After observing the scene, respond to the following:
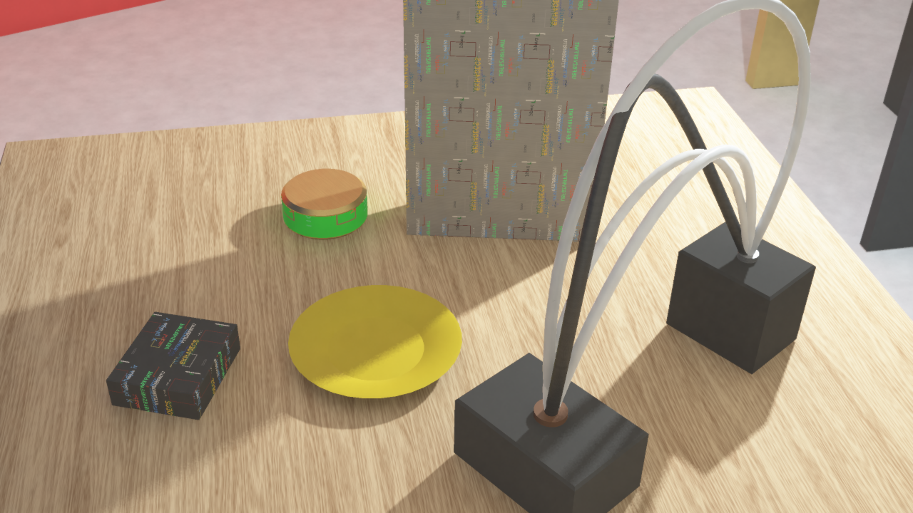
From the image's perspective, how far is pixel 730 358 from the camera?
2.923 ft

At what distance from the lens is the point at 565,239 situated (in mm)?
665

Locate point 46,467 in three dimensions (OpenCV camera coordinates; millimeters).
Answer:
(-308, 158, 787)

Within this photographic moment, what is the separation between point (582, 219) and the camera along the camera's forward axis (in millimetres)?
1019

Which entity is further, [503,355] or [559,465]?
[503,355]

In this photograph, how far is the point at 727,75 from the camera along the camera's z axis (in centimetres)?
303.7

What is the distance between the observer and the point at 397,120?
122.8cm

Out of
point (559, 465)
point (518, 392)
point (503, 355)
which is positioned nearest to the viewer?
point (559, 465)

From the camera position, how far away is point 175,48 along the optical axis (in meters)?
3.120

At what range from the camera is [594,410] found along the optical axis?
2.499 feet

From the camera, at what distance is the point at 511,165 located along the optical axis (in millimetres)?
986

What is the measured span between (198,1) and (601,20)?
9.077 ft

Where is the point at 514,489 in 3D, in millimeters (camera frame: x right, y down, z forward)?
(42, 169, 758)

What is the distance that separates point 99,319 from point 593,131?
0.475 metres

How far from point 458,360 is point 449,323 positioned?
35mm

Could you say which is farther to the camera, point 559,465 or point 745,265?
point 745,265

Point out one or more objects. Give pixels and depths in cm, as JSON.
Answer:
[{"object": "can", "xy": [324, 204], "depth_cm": 101.9}]

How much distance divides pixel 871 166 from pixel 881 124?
24.0cm
